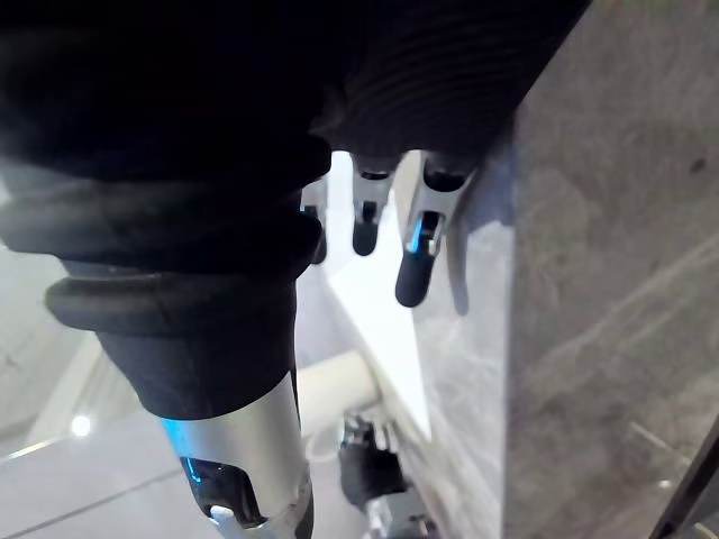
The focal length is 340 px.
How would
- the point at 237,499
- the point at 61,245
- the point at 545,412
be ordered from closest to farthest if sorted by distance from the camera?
the point at 61,245
the point at 237,499
the point at 545,412

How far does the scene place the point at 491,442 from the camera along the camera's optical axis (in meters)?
0.199

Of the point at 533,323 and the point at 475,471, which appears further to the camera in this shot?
the point at 475,471

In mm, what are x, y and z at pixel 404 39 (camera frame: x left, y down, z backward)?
(-10, -45, -63)

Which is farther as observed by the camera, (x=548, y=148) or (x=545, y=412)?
(x=545, y=412)

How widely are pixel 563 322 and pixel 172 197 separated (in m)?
0.161

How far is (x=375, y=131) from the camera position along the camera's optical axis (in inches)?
3.72

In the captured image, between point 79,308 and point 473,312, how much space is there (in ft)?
0.510

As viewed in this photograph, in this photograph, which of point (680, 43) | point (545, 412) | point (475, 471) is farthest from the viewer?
point (475, 471)

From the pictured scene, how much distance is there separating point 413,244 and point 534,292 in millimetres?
52

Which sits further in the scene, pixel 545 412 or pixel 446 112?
pixel 545 412

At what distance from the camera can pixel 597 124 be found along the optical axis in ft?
0.360

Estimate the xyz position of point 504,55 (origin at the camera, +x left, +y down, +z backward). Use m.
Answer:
(-0.031, -0.045, -0.068)

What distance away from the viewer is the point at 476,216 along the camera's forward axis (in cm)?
13.6

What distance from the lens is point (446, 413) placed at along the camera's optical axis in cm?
25.4

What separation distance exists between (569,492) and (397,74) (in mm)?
291

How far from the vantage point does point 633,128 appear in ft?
0.376

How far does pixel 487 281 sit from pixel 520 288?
0.051 feet

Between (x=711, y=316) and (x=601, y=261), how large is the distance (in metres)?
0.102

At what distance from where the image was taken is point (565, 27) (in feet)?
0.205

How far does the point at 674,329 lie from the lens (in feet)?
0.573

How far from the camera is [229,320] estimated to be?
0.054m

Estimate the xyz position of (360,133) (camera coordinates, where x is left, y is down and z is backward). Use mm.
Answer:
(-3, -42, -95)
